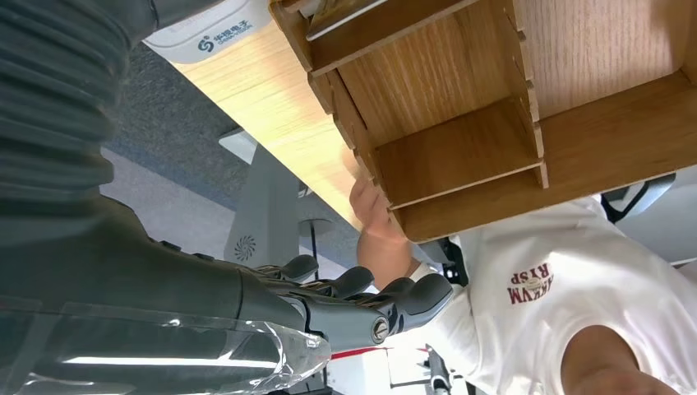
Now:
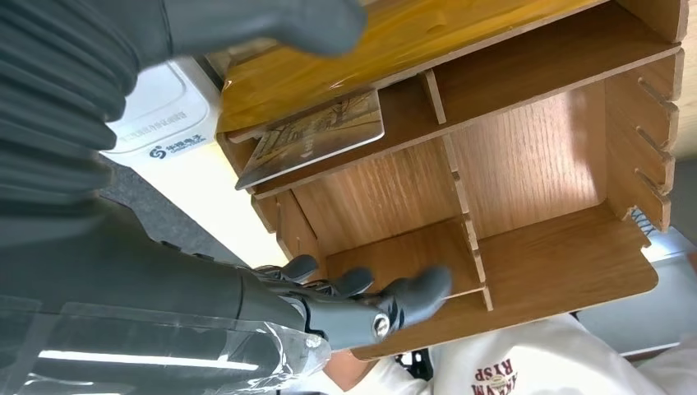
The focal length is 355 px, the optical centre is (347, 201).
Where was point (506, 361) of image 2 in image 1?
[543, 265]
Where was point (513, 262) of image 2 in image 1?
[570, 140]
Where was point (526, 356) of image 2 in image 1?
[563, 261]
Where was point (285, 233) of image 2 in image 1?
[341, 115]
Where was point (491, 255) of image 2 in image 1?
[549, 136]
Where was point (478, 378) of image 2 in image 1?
[514, 281]
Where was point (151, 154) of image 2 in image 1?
[199, 46]
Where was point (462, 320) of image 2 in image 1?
[516, 199]
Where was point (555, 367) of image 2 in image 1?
[591, 270]
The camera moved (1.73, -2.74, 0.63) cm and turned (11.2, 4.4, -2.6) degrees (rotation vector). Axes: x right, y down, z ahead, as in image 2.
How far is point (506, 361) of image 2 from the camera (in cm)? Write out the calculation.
Same point in image 1: (543, 265)
Lens distortion: small
With the camera's turn undone = (543, 265) rotated by (-11.2, -4.4, 2.6) degrees = (514, 345)
Parallax in y = 345 − 361 = -16 px
Pixels from centre = 345 − 201 = 144 px
Depth = (focal length × move down − pixels from centre × move ahead) / parallax = (355 × (-2.74) − 144 × 0.63) / (-16) = (-972.7 − 90.72) / (-16) = -1063.42 / (-16) = 66.5 cm
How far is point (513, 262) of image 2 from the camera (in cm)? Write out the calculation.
Same point in image 1: (570, 140)
Lens distortion: small
With the camera's turn undone = (570, 140) rotated by (-11.2, -4.4, 2.6) degrees = (532, 220)
Parallax in y = 220 − 262 = -42 px
Pixels from centre = 220 − 201 = 19 px
Depth = (focal length × move down − pixels from centre × move ahead) / parallax = (355 × (-2.74) − 19 × 0.63) / (-42) = (-972.7 − 11.97) / (-42) = -984.67 / (-42) = 23.4 cm
